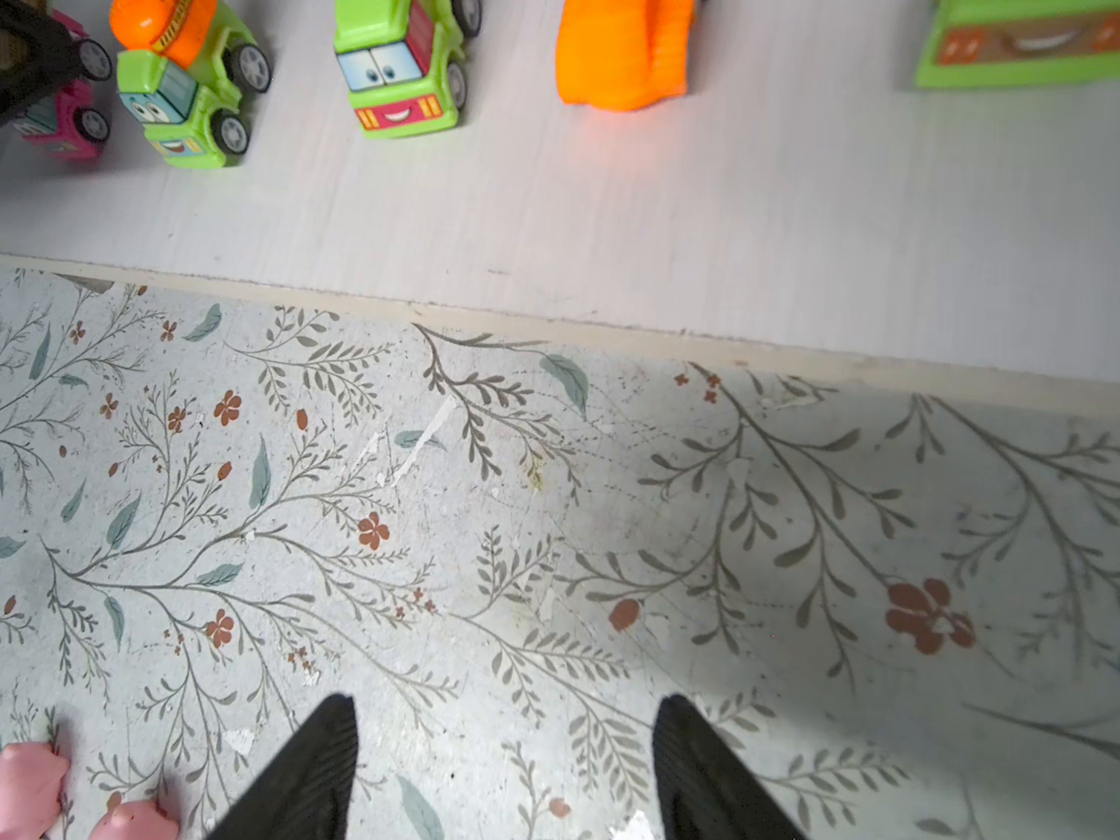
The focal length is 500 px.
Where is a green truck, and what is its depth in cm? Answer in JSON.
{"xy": [400, 39], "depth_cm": 11.7}
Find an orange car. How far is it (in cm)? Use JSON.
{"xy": [623, 42], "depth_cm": 10.3}
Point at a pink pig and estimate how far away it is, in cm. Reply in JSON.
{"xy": [13, 814], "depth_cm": 22.3}
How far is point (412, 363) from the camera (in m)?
0.210
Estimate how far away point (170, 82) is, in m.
0.150
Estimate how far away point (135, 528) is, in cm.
25.5
